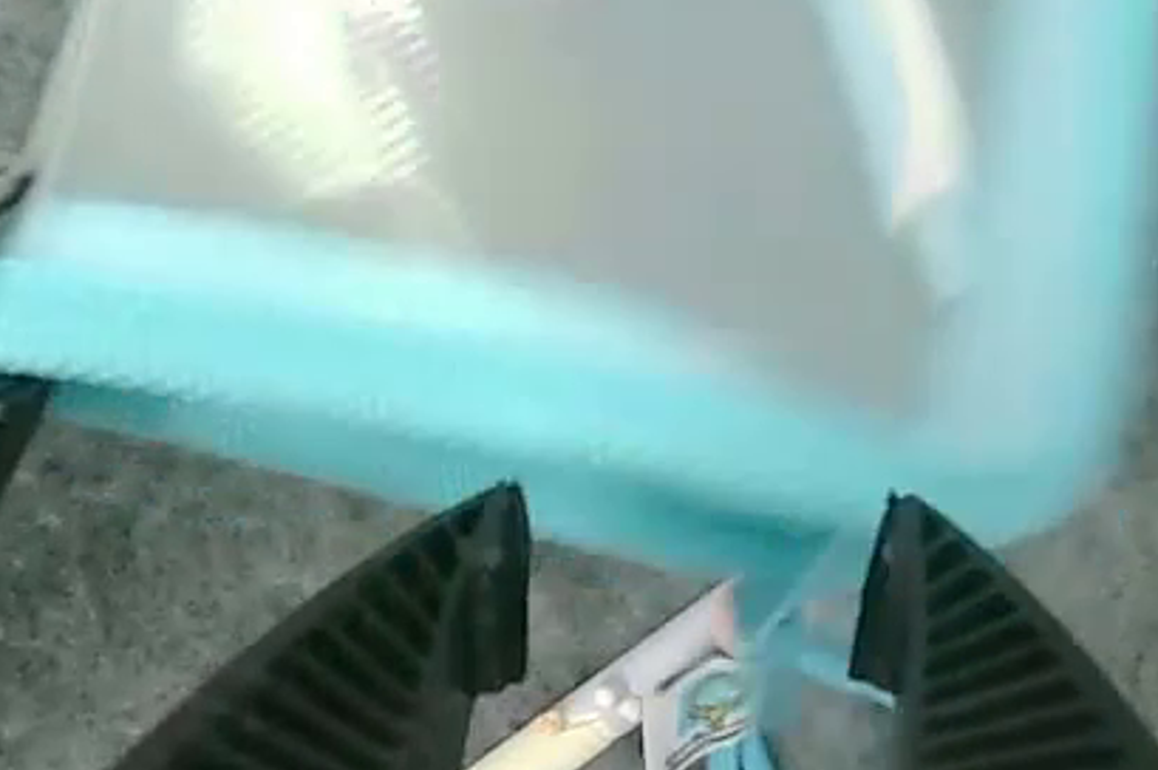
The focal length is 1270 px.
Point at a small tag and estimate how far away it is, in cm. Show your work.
Location: (697, 711)
Endpoints: (644, 754), (743, 679)
Size in pixels = √((743 - 644)² + (754 - 679)²) = 124 px
Physical size ≈ 2.4 cm
Depth = focal length · physical size / size in pixels = 1270 · 2.4 / 124 = 24.6 cm
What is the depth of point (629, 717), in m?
0.24
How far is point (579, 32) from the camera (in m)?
0.21
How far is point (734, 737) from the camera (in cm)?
25.2
